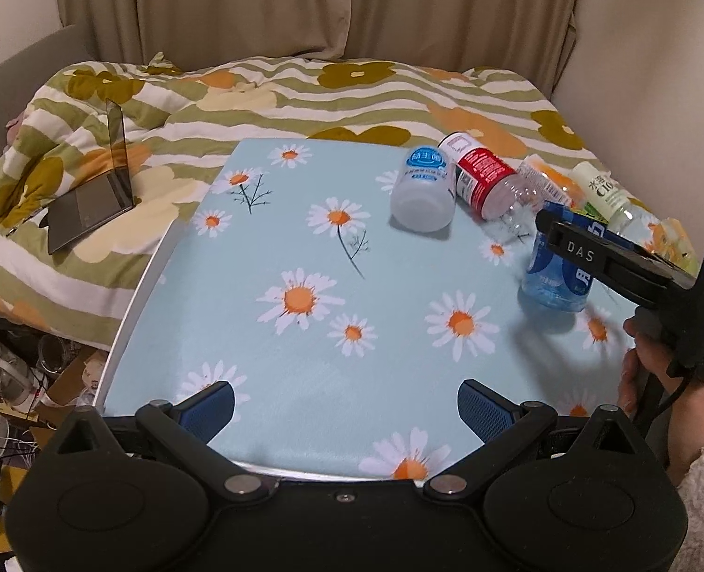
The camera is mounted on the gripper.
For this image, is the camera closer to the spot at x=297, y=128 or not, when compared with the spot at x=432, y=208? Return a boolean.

False

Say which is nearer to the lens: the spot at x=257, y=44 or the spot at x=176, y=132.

spot at x=176, y=132

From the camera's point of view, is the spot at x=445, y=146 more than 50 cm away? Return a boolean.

False

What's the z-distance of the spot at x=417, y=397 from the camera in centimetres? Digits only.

23.1

